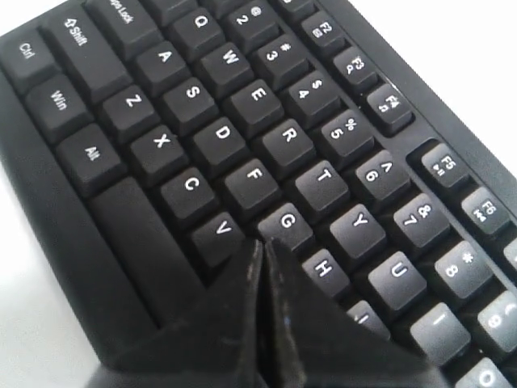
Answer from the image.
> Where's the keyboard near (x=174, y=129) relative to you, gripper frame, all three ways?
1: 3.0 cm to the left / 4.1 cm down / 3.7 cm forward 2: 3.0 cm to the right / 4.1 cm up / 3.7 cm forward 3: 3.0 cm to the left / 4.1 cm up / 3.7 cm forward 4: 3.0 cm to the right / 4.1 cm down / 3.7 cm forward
3
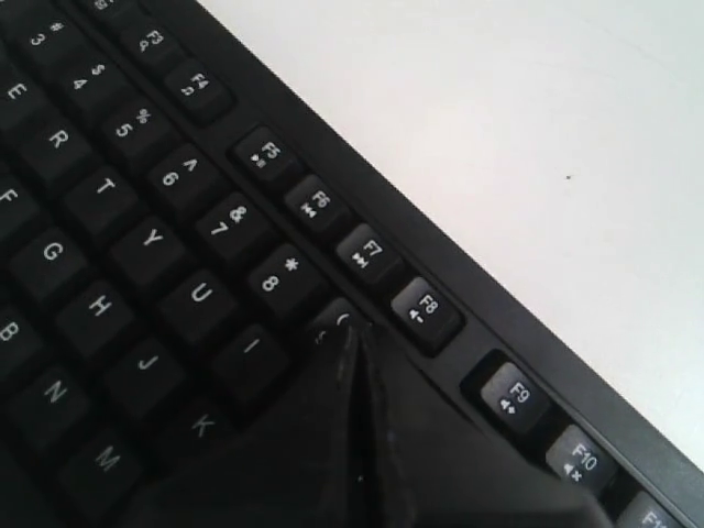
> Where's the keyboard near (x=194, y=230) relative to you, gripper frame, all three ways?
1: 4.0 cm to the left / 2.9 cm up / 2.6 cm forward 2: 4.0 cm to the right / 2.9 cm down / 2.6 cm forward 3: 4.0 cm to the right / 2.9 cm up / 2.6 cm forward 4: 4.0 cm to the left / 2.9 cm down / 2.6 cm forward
1
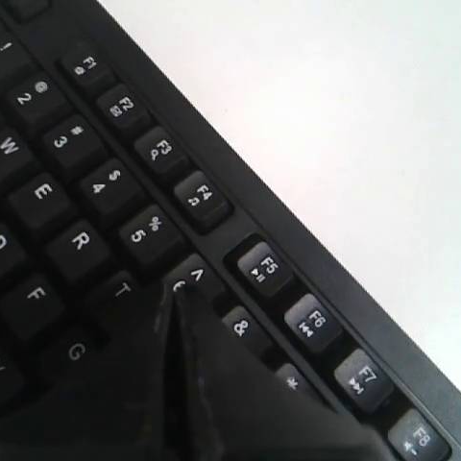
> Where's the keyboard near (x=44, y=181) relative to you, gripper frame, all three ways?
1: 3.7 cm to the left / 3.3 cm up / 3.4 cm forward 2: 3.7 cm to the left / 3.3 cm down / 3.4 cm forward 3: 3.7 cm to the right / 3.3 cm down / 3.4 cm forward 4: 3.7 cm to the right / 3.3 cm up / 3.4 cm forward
1
